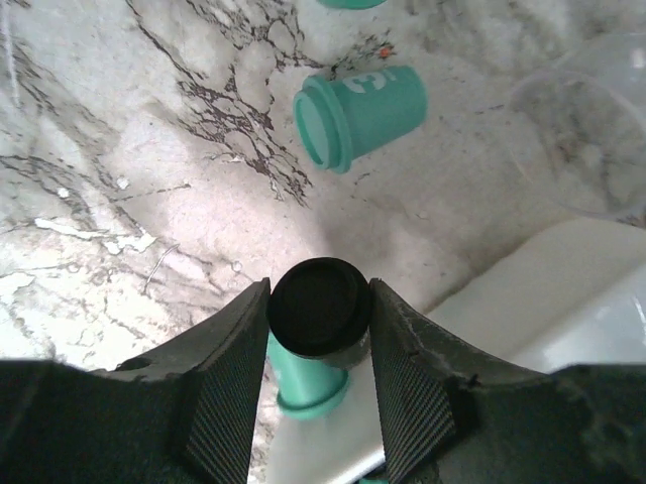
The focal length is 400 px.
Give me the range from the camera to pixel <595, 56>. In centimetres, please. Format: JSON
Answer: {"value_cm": 16.8}
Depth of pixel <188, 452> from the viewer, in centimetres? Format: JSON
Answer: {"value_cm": 6.3}
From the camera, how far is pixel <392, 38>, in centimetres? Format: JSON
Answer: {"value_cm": 15.6}
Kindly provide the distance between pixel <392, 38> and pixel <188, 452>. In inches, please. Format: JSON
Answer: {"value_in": 6.1}
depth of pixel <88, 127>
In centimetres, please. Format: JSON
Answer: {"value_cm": 15.5}
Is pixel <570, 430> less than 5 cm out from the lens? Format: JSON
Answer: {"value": true}
